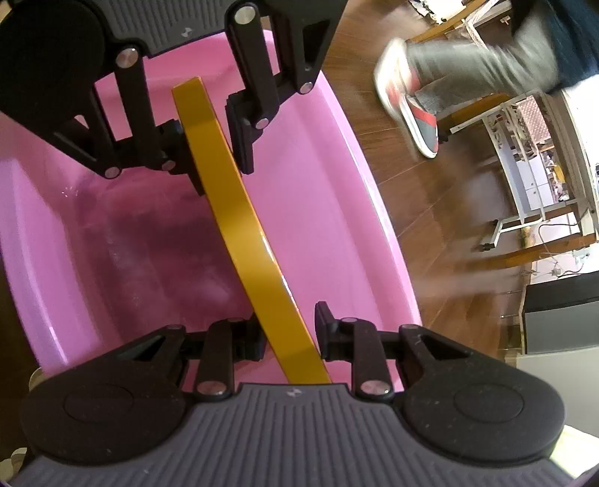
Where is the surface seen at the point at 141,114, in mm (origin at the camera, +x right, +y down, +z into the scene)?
(-53, -43, 80)

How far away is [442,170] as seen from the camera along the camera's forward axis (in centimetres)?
100.0

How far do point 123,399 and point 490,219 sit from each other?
67.09 inches

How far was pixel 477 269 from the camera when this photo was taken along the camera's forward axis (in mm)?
1027

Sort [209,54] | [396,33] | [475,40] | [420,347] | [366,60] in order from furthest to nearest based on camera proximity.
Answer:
[396,33], [475,40], [366,60], [209,54], [420,347]

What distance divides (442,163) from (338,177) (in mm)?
1076

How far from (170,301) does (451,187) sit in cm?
114.4

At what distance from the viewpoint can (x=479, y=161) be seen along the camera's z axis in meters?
1.416

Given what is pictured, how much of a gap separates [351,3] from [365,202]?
1.494m

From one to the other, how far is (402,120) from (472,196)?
1.953 feet

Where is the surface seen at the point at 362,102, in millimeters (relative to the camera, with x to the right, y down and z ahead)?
(215, -425, 775)

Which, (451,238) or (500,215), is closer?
(451,238)

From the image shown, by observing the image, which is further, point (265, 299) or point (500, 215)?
point (500, 215)

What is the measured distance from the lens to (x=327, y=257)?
16.7 cm

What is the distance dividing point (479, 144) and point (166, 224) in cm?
204.0

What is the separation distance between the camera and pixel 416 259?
746 millimetres

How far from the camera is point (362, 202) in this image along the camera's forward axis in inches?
6.17

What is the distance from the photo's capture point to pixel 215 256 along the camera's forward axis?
0.726 ft

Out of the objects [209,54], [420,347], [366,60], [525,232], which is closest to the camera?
[420,347]

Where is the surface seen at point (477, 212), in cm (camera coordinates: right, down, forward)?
(92.2, -13.0, 116.9)

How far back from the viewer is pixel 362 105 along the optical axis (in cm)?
77.1

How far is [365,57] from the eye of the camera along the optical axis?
0.885 meters

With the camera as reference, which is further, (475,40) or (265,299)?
(475,40)
